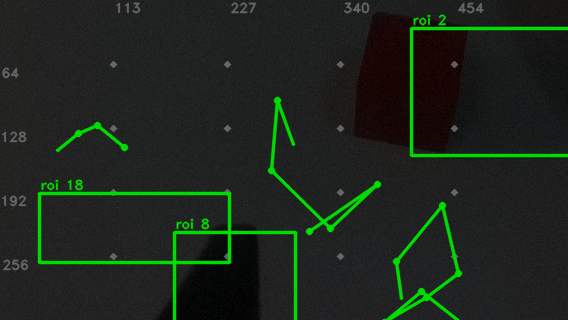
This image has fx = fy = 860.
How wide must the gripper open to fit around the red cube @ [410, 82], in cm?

5

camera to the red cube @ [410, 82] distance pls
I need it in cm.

42

